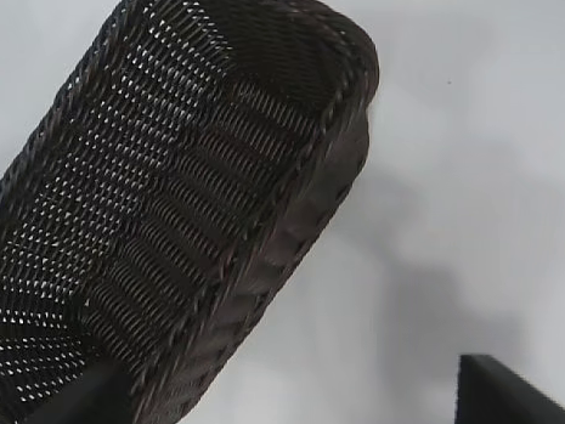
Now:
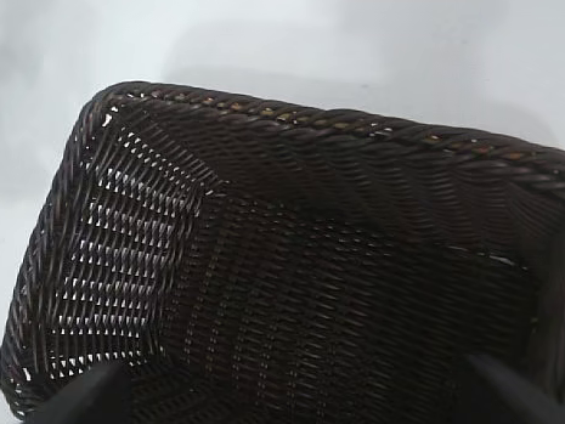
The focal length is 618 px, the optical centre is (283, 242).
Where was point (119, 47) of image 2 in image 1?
hidden
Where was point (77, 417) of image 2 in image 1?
on the gripper
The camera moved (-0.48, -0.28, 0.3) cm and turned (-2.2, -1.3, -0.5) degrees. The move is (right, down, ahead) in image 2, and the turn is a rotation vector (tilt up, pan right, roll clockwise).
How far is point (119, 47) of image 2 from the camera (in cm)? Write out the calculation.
Same point in image 1: hidden, so can't triangulate
Depth ~ 50.5 cm
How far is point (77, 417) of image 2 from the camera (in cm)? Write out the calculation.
Same point in image 1: it moves with the camera, so can't triangulate
Depth ~ 9.5 cm
